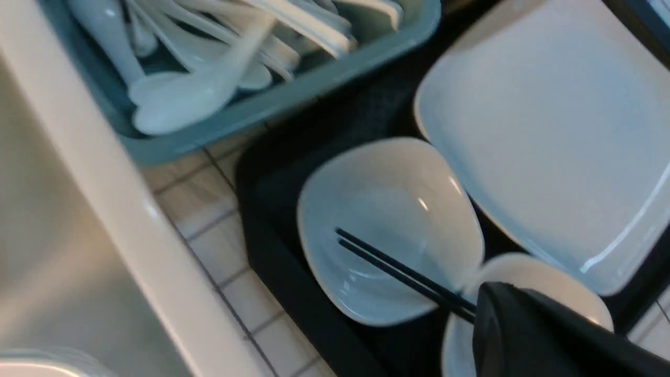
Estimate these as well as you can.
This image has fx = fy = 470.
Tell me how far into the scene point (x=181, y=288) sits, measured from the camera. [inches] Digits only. 6.9
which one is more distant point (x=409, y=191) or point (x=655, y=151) point (x=655, y=151)
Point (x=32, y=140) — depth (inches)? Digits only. 11.7
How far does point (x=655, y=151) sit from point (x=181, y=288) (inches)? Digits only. 17.1
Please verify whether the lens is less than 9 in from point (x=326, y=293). No.
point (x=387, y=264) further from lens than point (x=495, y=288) Yes.
